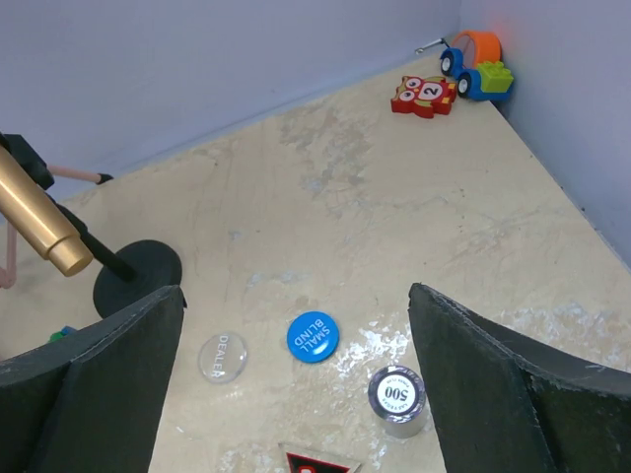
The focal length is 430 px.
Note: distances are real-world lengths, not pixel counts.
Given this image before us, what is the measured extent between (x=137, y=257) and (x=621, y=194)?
1.624 ft

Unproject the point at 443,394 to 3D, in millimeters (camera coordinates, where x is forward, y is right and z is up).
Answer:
(114, 34, -42)

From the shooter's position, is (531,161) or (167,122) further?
(167,122)

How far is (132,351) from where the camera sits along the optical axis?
10.2 cm

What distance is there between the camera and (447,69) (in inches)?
21.45

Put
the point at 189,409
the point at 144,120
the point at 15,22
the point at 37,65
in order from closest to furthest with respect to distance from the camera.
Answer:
the point at 189,409 → the point at 15,22 → the point at 37,65 → the point at 144,120

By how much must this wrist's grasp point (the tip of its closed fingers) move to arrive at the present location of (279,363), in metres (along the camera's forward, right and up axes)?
(0.254, -0.026, -0.091)

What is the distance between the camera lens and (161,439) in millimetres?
387

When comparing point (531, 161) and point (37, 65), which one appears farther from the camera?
point (37, 65)

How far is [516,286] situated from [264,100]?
0.416 m

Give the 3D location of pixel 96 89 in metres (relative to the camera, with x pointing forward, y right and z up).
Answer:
(0.542, -0.285, 0.191)

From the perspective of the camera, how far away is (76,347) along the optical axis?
8.6 centimetres

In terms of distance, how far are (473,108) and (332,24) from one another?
0.208 meters

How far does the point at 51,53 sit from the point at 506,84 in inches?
21.01

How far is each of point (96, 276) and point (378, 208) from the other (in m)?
0.353

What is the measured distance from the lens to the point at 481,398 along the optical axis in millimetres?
92

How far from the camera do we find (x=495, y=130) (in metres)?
0.489

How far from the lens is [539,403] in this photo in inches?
2.76

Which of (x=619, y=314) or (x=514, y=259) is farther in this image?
(x=514, y=259)

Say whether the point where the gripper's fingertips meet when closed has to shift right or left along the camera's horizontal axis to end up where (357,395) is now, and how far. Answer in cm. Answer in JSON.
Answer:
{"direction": "right", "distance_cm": 4.4}

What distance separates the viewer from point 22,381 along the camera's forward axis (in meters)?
0.064

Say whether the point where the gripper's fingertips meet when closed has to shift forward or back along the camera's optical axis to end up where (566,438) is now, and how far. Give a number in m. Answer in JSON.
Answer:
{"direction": "back", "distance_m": 0.084}

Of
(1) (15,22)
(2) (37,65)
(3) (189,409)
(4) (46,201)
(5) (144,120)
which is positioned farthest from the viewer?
(5) (144,120)

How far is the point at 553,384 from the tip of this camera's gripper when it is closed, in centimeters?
9.2

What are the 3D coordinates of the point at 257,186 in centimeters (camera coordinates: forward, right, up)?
(53.3, -7.3, 6.2)

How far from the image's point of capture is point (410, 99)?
1.719 feet

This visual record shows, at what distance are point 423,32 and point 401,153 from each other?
20.6 cm
